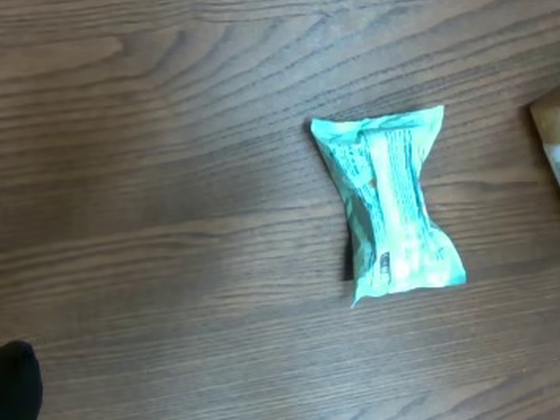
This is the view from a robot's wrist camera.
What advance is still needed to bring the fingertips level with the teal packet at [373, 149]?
24.2 cm.

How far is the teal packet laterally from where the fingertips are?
Right: 4.8 cm.

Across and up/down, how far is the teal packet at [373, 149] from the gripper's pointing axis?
Right: 4.8 cm; down: 5.2 cm.

